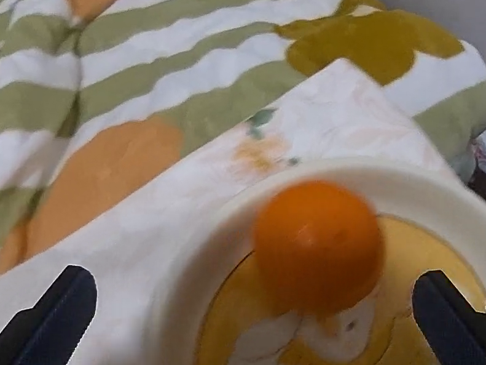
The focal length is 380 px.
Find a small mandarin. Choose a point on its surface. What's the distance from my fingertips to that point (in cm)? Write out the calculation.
Where the fingertips would meet: pixel (256, 261), depth ≈ 13.1 cm
Small mandarin: pixel (318, 240), depth ≈ 14.0 cm
Forward = object depth − fingertip depth = 14.0 − 13.1 = 0.9 cm
Right of the fingertips ≈ 2.4 cm
Down from the fingertips ≈ -0.5 cm
Straight-line distance = √(forward² + right² + down²) = √(0.9² + 2.4² + (-0.5)²) = 2.6 cm
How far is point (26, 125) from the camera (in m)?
0.369
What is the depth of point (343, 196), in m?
0.152
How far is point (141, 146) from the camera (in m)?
0.378
